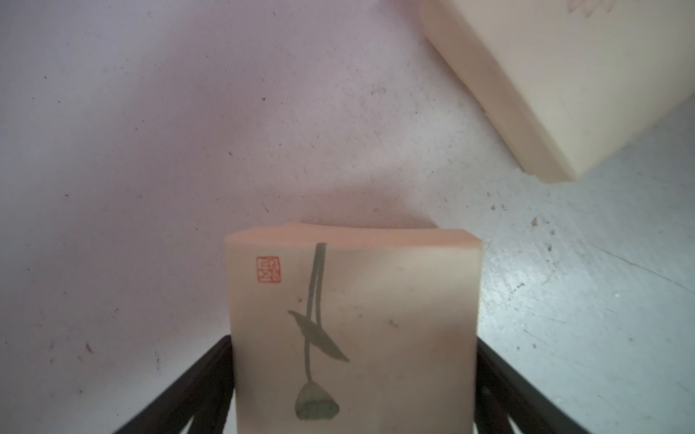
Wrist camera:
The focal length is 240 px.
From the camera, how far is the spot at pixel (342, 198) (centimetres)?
13.3
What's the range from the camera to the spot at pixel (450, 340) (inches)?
3.2
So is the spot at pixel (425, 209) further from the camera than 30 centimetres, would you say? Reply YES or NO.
NO
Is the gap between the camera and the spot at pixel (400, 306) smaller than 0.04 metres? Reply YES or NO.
NO
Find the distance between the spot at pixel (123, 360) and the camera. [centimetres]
17.1
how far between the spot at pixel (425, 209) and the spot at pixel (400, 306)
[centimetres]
5.9
